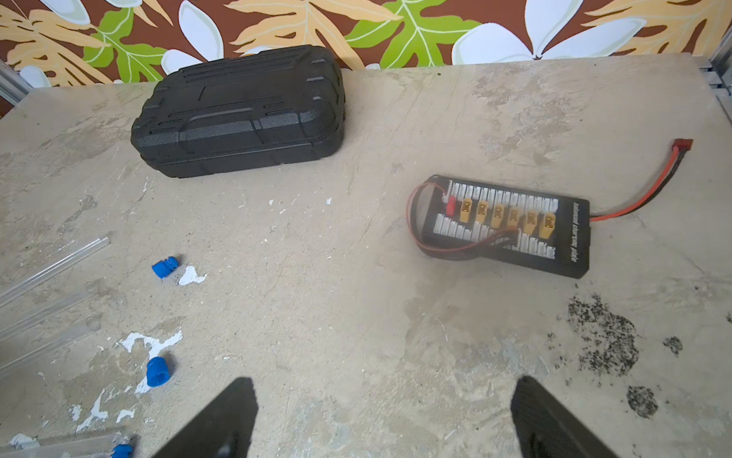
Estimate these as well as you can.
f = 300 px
Tell me the distance from the viewpoint to the point at column 615, row 244. -> roughly 25.4 cm
Tell which is farther away: the point at column 525, row 369 or the point at column 509, row 193. -> the point at column 509, row 193
Camera distance of the point at column 323, row 300? -> roughly 28.8 cm
How far away from the viewer does the point at column 689, row 64 sit? -> roughly 33.3 cm
Which one is more distant from the lens: the point at column 417, row 454 or the point at column 278, row 229? -> the point at column 278, row 229
